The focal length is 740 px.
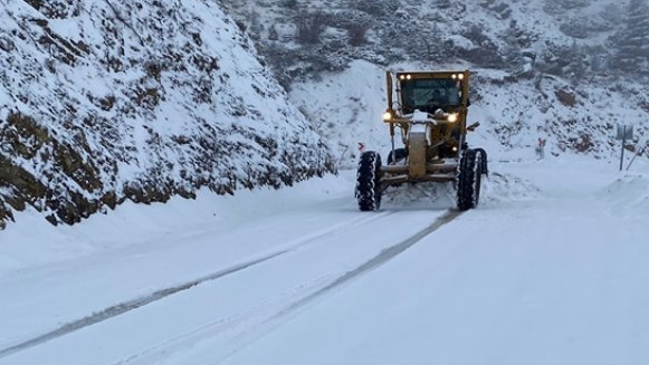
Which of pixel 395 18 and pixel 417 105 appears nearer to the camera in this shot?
pixel 417 105

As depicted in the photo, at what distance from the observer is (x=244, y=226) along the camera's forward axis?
1314 cm

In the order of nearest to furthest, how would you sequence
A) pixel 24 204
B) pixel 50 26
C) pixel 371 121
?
pixel 24 204 < pixel 50 26 < pixel 371 121

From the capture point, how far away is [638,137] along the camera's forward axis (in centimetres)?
4236

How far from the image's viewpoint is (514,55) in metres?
47.4

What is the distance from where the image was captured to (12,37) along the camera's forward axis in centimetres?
1213

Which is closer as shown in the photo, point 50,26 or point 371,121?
point 50,26

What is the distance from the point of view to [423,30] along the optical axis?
1864 inches

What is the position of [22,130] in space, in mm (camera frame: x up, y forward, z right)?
(771, 11051, -4355)

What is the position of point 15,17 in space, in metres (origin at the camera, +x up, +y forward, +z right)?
(2.73, 12.49, -5.08)

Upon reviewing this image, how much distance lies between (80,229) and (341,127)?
1158 inches

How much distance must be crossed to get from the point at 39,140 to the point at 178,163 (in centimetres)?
340

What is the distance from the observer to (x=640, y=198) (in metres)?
14.4

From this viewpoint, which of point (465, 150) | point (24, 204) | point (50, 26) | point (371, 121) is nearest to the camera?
point (24, 204)

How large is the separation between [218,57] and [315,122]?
21.6 m

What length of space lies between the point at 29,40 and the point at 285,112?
894cm

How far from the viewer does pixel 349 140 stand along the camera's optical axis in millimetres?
39004

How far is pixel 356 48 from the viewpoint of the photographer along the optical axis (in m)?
44.6

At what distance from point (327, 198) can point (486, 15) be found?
36.8 metres

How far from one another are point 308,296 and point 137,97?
29.0ft

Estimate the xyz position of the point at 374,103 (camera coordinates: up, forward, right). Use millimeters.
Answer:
(4465, 41384, 2866)

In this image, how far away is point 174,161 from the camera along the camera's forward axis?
46.7ft

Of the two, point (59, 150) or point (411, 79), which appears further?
point (411, 79)
